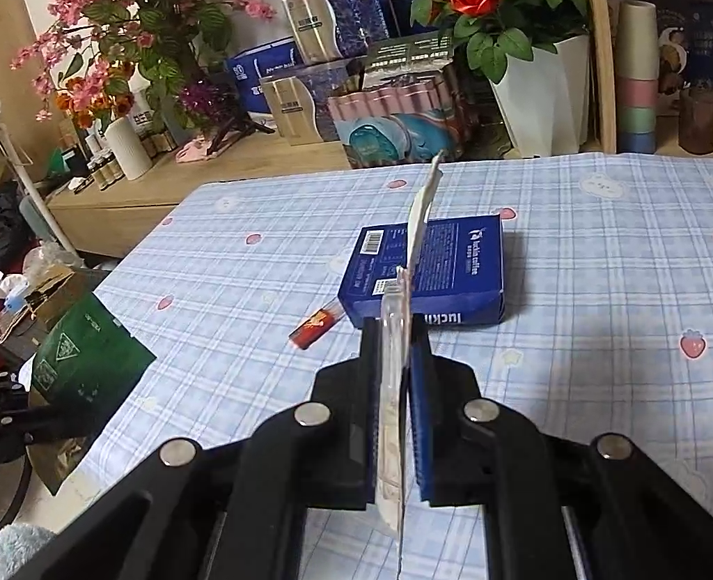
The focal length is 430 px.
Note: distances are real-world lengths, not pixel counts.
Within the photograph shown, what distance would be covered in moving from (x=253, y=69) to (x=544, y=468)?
3.638 ft

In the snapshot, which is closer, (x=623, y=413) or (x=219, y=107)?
(x=623, y=413)

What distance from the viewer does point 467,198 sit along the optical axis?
529 mm

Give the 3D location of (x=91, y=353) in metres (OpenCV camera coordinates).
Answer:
(-0.137, 0.037, 0.191)

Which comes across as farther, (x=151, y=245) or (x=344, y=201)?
(x=151, y=245)

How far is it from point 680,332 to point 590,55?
412 mm

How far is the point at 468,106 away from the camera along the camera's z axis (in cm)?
65.6

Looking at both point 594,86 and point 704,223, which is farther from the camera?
point 594,86

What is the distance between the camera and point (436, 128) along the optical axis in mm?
598

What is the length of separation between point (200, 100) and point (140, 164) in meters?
0.334

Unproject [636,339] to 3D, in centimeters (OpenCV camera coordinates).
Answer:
(23.3, 5.1, 30.6)

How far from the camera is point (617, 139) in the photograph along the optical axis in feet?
1.694

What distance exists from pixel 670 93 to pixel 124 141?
141.6 cm

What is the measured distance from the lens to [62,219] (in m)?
1.471

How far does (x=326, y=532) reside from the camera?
0.279 metres

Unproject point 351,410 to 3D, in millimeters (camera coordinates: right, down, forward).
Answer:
(-1, 26, 89)

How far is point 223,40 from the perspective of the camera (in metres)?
1.013

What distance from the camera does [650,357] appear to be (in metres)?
0.288

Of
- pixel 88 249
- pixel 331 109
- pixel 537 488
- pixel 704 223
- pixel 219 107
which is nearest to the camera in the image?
pixel 537 488

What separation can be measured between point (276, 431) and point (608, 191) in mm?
512

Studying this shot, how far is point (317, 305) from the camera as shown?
468 millimetres

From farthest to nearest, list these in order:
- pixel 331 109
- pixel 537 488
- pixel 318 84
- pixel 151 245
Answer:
pixel 318 84 > pixel 151 245 > pixel 331 109 > pixel 537 488

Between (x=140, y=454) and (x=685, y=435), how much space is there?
47.5 centimetres
